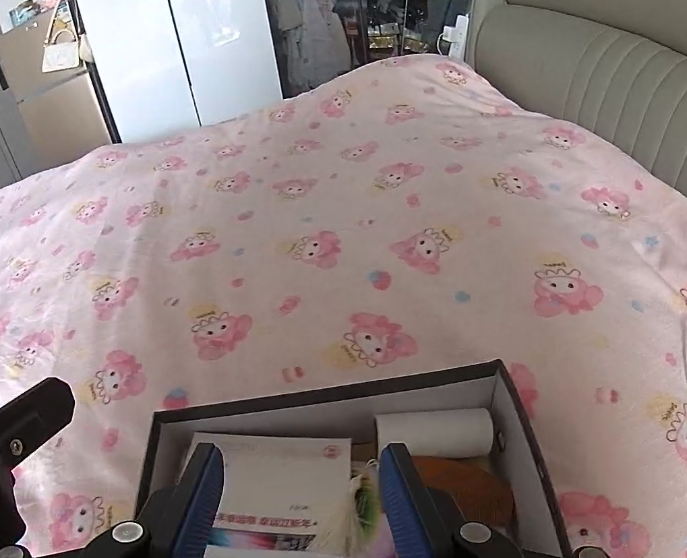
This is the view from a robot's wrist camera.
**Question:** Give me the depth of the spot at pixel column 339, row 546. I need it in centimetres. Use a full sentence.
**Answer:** Relative to the camera, the spot at pixel column 339, row 546 sits at a depth of 24.6 centimetres.

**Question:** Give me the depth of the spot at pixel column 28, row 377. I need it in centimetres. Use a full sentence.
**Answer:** Relative to the camera, the spot at pixel column 28, row 377 sits at a depth of 45.6 centimetres.

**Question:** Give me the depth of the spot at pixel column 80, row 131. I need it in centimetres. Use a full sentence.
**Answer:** Relative to the camera, the spot at pixel column 80, row 131 sits at a depth of 167.8 centimetres.

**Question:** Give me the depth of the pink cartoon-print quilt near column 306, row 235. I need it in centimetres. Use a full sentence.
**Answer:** Relative to the camera, the pink cartoon-print quilt near column 306, row 235 sits at a depth of 65.1 centimetres.

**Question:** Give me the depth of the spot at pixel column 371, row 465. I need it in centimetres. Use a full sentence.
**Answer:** Relative to the camera, the spot at pixel column 371, row 465 sits at a depth of 31.0 centimetres.

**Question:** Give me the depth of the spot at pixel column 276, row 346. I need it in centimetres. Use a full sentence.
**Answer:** Relative to the camera, the spot at pixel column 276, row 346 sits at a depth of 48.5 centimetres.

